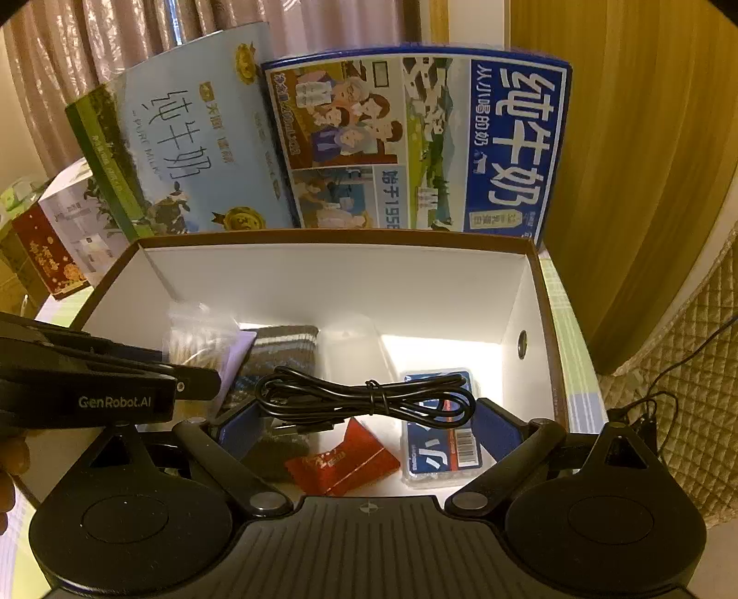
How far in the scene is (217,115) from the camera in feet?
0.79

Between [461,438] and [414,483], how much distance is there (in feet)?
0.14

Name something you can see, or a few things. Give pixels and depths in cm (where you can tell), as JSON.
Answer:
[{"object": "striped grey cloth", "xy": [282, 350], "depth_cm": 29.1}, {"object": "red sachet", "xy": [342, 456], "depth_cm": 22.5}, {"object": "coiled black cable", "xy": [369, 396]}, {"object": "swab bag", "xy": [199, 337]}, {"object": "quilted chair", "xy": [692, 369]}, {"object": "box", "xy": [332, 286], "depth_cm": 27.3}]

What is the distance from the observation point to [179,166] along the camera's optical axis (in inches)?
10.83

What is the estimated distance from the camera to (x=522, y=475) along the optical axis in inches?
2.52

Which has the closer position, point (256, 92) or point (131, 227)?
point (256, 92)

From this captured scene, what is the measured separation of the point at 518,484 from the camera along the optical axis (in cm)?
6.1

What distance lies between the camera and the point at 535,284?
19.5cm

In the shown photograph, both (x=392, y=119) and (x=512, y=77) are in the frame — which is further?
(x=392, y=119)

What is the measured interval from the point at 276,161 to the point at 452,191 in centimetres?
18.0

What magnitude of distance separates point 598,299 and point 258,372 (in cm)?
62.2

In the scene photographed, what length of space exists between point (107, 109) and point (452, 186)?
0.36 meters

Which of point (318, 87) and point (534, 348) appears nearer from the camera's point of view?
point (534, 348)

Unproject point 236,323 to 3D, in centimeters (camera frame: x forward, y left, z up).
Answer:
(32.9, 13.2, -0.4)

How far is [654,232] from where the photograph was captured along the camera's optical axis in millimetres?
439

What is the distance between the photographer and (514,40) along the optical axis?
0.26 meters

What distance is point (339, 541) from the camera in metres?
0.05

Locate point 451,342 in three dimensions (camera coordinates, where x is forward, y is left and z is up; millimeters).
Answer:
(300, -74, -21)
